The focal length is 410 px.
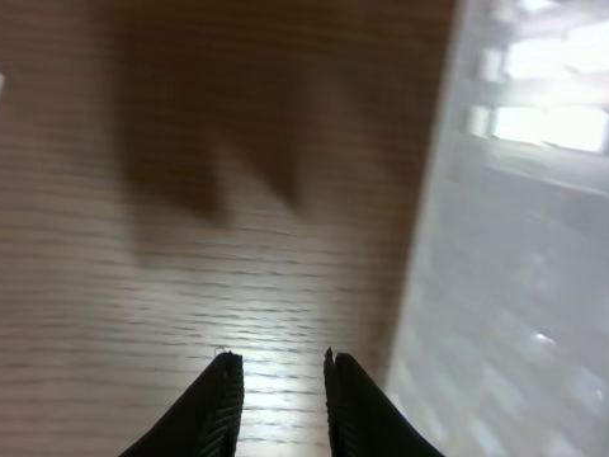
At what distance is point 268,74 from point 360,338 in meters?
0.09

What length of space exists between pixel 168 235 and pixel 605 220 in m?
0.15

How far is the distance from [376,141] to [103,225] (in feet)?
0.29

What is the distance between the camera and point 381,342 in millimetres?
151

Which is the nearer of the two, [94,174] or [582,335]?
[94,174]

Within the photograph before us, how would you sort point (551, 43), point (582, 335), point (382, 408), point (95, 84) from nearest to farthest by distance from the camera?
point (382, 408)
point (95, 84)
point (551, 43)
point (582, 335)

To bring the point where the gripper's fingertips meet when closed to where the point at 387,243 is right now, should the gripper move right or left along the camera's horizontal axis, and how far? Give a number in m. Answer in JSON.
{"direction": "right", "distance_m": 0.034}

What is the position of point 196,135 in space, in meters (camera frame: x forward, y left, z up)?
(0.119, 0.032, 0.027)

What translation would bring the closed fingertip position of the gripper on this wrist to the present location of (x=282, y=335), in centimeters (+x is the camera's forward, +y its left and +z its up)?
(4.8, 0.1, -0.3)

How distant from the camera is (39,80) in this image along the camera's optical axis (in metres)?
0.11

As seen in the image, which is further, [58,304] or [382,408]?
[58,304]

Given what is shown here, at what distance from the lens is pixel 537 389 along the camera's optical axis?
0.17 m

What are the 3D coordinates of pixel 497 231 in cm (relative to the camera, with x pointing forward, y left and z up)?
(14.5, -6.6, -0.1)

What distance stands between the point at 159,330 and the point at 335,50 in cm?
10.4

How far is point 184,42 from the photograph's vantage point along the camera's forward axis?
0.11m

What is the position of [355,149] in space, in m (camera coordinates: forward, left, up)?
(0.129, -0.016, 0.025)

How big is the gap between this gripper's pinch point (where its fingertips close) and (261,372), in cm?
5.4

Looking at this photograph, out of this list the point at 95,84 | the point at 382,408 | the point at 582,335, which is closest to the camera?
the point at 382,408

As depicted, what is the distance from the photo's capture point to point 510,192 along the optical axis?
0.14 metres

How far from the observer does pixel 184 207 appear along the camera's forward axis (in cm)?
12.4

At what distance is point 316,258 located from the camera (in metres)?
0.14

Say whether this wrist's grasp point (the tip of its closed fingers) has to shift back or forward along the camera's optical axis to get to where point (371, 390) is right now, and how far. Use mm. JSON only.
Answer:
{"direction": "back", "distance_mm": 22}

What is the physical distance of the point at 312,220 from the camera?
0.13 meters

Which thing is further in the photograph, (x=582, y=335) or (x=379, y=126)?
(x=582, y=335)

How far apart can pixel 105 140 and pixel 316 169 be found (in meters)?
0.06

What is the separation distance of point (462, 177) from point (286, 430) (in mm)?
111

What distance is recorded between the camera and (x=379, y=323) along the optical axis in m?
0.15
